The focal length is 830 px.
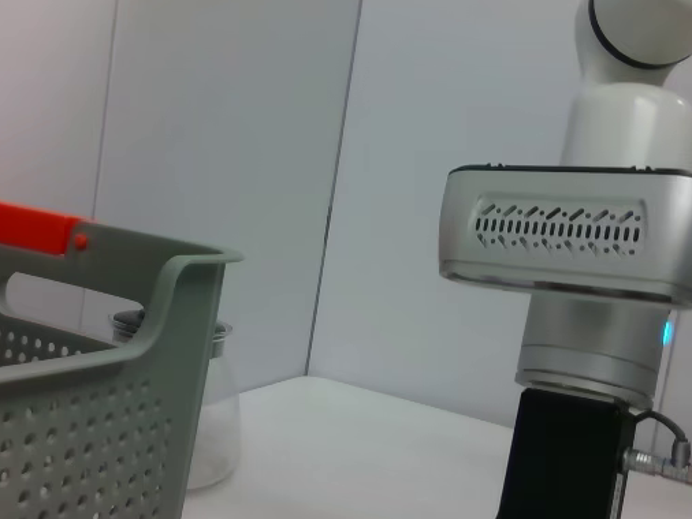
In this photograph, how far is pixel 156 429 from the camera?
0.35 meters

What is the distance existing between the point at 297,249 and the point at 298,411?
0.654 ft

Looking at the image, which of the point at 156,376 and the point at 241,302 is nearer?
the point at 156,376

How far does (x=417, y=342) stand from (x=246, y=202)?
0.888 feet

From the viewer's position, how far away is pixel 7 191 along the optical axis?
57.9 cm

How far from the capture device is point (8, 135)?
0.57 m

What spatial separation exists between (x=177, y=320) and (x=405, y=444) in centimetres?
48.7

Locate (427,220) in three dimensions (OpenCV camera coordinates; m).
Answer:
(0.094, -0.045, 0.970)

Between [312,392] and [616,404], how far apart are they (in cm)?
59.0

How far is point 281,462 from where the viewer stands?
0.69 m

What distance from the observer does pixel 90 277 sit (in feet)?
1.49

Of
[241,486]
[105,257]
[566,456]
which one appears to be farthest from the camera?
[241,486]

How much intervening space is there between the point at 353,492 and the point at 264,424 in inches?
6.49

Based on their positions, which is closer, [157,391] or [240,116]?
[157,391]

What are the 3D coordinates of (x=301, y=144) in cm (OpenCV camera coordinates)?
(-5.0, -13.0, 93.1)

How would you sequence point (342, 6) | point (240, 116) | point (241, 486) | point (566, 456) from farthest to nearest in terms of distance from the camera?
1. point (342, 6)
2. point (240, 116)
3. point (241, 486)
4. point (566, 456)

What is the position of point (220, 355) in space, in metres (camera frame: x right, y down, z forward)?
(-0.094, 0.072, 0.621)

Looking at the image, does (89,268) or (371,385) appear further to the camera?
(371,385)

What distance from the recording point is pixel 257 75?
83.3 centimetres

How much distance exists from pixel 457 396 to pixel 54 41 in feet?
1.91

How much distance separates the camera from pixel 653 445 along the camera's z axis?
34.33 inches

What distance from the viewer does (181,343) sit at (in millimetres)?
360

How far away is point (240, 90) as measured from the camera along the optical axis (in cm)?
81.1
